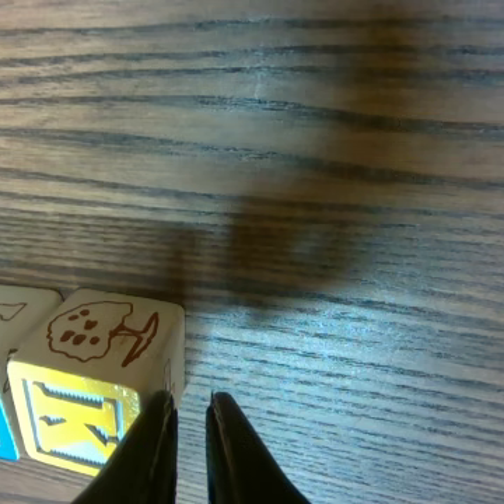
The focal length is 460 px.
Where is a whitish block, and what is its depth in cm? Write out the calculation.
Position in the image: (101, 356)
Endpoints: (23, 437), (174, 304)
Size in pixels = √((174 − 23)² + (437 − 304)²) = 201 px
Real size ≈ 4.5 cm
Distance = focal length × real size / size in pixels = 460 × 4.5 / 201 = 10.3 cm
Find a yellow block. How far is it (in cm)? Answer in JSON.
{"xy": [76, 410], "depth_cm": 9.3}
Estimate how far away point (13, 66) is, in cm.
9.7
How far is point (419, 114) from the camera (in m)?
0.08
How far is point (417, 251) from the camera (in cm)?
9.0
